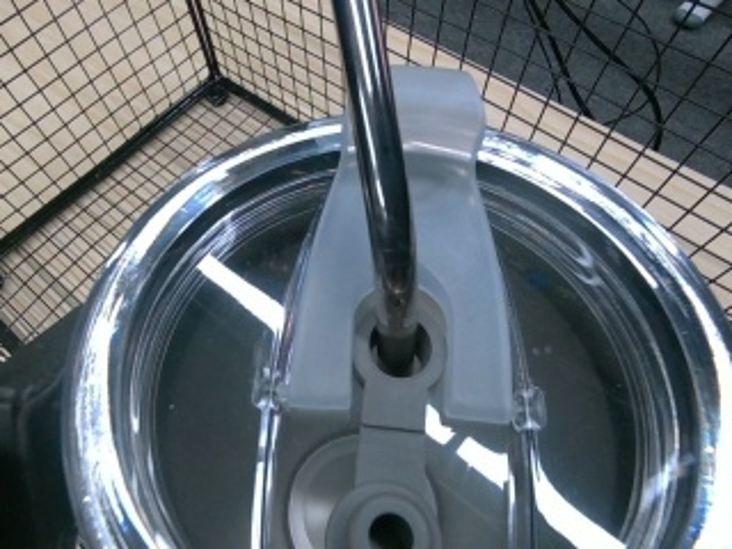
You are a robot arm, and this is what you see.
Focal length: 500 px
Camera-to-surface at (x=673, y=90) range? 121.1cm.
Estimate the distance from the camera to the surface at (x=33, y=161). 30.4cm.
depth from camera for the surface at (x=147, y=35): 36.1cm.
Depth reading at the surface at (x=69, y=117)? 32.3cm.
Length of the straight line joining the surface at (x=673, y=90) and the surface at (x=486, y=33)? 46.3cm.
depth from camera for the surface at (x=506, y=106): 33.2cm.
